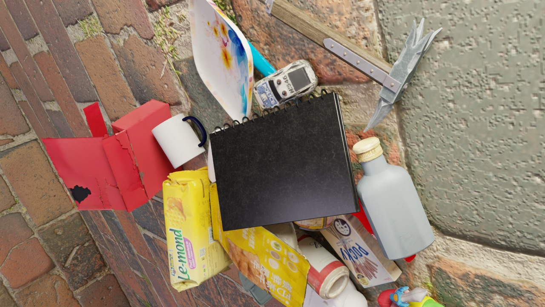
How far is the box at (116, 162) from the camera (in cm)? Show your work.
Endpoints: (49, 155), (166, 155)
True span ≈ 26.4 cm
Span in pixels = 166 − 49 = 117 px
Focal length ≈ 390 px
Distance = focal length × true span ÷ span in pixels = 390 × 26.4 ÷ 117 = 88.0 cm
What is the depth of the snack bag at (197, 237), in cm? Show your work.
Endpoints: (171, 172), (201, 284)
True span ≈ 23.4 cm
Span in pixels = √((201 − 171)² + (284 − 172)²) = 116 px
Distance = focal length × true span ÷ span in pixels = 390 × 23.4 ÷ 116 = 78.7 cm
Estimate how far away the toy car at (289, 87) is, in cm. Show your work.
Endpoints: (256, 100), (314, 71)
True span ≈ 9.4 cm
Span in pixels = √((314 − 256)² + (100 − 71)²) = 65 px
Distance = focal length × true span ÷ span in pixels = 390 × 9.4 ÷ 65 = 56.4 cm
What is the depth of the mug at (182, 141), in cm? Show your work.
Endpoints: (162, 149), (203, 125)
True span ≈ 10.3 cm
Span in pixels = √((203 − 162)² + (149 − 125)²) = 48 px
Distance = focal length × true span ÷ span in pixels = 390 × 10.3 ÷ 48 = 83.7 cm
